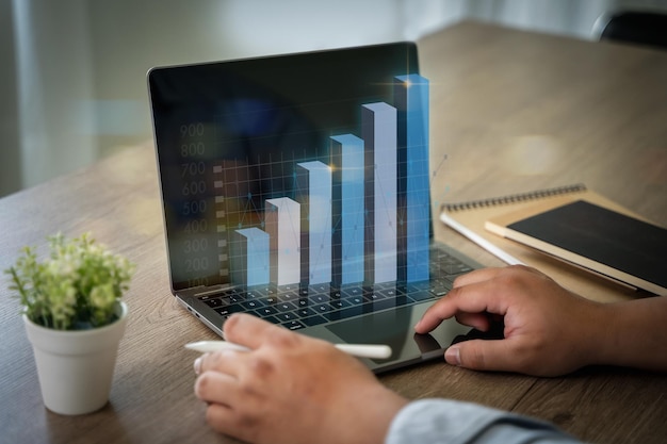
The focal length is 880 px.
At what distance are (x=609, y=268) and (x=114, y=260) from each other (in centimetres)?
66

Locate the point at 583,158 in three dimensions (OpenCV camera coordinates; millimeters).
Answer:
(444, -114, 1556)

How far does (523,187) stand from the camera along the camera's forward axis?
1424 mm

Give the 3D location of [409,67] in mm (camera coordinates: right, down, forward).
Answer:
(98, -198, 1124)

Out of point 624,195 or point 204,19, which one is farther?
point 204,19

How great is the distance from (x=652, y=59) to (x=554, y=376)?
4.59 ft

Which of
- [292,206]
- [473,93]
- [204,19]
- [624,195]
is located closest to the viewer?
[292,206]

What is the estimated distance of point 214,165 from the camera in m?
1.01

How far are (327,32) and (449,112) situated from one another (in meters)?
1.90

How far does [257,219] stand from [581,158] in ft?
2.48

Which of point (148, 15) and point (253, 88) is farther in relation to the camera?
point (148, 15)

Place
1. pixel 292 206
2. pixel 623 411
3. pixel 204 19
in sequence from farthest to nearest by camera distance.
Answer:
pixel 204 19 > pixel 292 206 > pixel 623 411

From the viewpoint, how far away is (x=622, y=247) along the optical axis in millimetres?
1181

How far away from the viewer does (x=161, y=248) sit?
3.87 feet

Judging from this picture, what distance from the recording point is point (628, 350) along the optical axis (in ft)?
3.07

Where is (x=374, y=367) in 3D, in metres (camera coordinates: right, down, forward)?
(0.04, 0.15, 0.90)

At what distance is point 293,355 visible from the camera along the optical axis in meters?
0.78

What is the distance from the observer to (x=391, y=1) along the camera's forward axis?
3.72 m

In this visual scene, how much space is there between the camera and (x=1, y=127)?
2648mm

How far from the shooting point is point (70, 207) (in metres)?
1.26

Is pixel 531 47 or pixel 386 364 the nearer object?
pixel 386 364

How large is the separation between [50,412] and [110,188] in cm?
58

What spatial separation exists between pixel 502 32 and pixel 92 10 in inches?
50.9
